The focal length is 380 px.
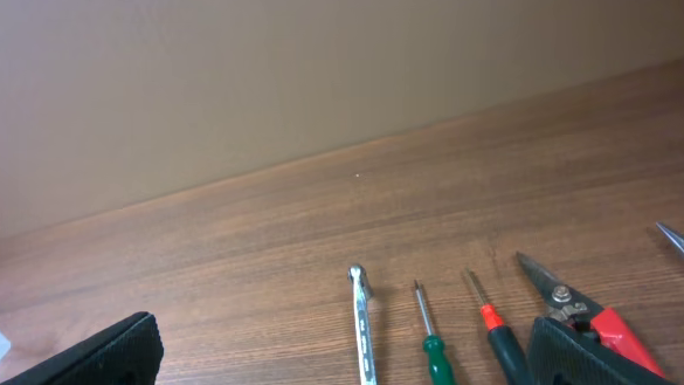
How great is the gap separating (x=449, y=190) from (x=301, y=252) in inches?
7.28

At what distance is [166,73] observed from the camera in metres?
0.579

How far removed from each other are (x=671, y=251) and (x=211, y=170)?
62.2cm

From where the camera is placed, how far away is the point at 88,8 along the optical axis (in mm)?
531

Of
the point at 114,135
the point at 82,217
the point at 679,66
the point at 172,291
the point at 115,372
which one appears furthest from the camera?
the point at 82,217

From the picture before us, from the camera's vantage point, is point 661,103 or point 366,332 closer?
point 366,332

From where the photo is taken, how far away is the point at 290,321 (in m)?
0.344

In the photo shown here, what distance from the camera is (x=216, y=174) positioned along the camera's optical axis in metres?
0.673

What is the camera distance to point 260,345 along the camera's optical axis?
33.0cm

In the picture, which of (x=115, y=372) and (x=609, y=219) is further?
(x=609, y=219)

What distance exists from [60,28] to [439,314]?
639mm

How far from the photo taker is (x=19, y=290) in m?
0.555

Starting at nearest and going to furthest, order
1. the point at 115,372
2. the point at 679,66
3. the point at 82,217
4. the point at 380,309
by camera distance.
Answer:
1. the point at 115,372
2. the point at 380,309
3. the point at 679,66
4. the point at 82,217

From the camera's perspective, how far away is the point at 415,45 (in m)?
0.542

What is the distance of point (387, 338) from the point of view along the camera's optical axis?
298mm

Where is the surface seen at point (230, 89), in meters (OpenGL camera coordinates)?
(-0.172, 0.160, -0.589)

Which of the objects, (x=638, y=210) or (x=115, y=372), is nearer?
(x=115, y=372)

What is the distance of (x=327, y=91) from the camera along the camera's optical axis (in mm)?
585

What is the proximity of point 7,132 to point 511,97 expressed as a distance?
83.4cm

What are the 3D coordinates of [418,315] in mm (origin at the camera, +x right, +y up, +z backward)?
(62, -100, -307)

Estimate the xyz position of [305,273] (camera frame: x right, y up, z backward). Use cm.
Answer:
(-3.7, -8.4, -39.3)

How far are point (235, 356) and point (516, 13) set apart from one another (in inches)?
21.35

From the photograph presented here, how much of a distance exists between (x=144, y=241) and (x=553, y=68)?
25.85 inches
